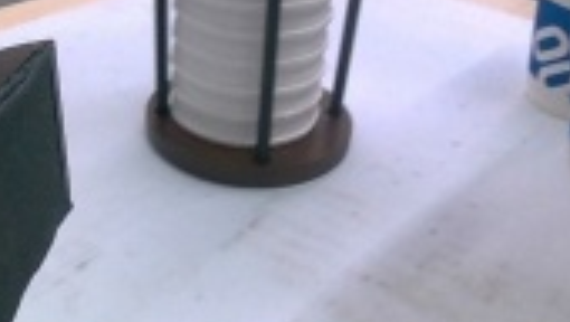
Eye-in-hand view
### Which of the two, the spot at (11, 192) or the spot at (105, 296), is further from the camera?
the spot at (105, 296)

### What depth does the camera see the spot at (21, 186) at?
~8.7 centimetres

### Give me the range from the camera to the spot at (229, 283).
~28.9 centimetres

